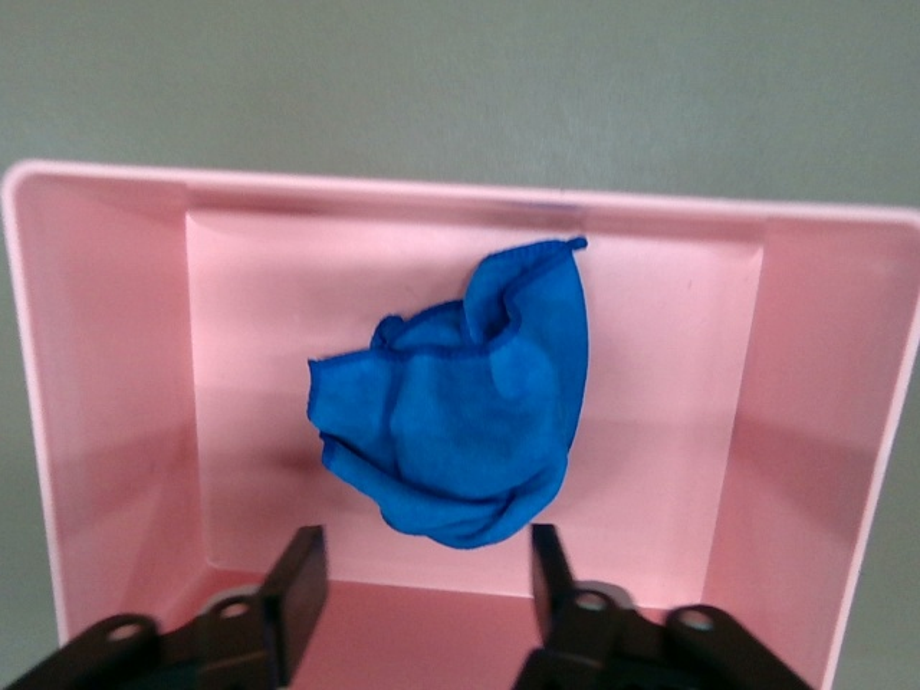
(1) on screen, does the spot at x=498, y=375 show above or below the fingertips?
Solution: The spot at x=498, y=375 appears above the fingertips in the image.
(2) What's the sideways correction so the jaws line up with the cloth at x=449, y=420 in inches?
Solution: 0.2 inches to the right, roughly.
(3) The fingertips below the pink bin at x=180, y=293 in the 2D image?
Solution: Yep.
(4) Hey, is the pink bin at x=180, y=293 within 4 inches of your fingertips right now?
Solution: Nope.
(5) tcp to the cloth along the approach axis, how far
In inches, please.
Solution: I'd say 3.9 inches.
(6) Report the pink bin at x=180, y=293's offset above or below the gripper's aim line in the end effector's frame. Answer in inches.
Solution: Shift 2.9 inches up.
